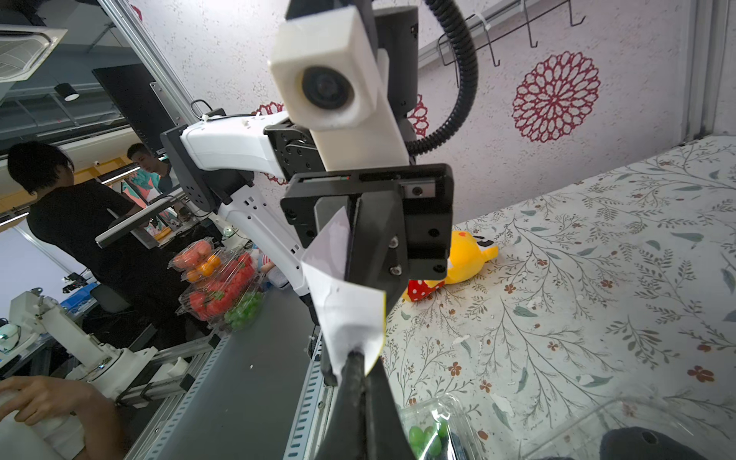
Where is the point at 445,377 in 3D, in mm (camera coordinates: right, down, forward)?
(120, 211, 383)

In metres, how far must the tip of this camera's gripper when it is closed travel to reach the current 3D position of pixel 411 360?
0.378

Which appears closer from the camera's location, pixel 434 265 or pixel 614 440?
pixel 434 265

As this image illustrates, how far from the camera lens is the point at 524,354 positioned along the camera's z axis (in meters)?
0.359

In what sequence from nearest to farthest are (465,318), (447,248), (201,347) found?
1. (447,248)
2. (465,318)
3. (201,347)

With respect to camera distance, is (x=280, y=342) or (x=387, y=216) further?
(x=280, y=342)

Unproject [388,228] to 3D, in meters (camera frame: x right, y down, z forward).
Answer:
(0.011, 0.001, 0.122)

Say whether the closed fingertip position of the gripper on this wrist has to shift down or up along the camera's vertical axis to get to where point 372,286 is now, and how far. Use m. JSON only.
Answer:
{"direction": "up", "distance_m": 0.026}

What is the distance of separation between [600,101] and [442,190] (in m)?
0.673

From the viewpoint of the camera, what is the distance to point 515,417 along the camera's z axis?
0.310m

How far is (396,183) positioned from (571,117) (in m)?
0.667

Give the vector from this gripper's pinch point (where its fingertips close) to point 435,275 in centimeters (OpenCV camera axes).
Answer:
(4.4, -2.1, 6.8)

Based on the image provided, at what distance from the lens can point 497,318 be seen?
1.365 feet

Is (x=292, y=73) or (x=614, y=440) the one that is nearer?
(x=292, y=73)

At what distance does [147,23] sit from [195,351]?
0.800 metres

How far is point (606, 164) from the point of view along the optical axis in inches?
24.47

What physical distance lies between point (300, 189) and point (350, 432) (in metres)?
0.114

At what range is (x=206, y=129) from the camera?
0.318m

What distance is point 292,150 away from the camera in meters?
0.244

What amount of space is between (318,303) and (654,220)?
1.944ft

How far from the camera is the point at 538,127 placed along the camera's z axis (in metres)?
0.600

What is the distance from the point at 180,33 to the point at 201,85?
0.100 meters

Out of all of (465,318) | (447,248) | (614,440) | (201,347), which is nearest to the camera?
(447,248)

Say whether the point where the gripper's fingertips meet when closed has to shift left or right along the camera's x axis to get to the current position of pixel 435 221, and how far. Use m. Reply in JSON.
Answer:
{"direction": "right", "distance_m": 0.040}

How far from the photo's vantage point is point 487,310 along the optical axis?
17.14 inches

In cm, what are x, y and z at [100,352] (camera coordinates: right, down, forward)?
(-78.0, 35.0, 75.6)

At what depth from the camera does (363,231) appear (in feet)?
0.392
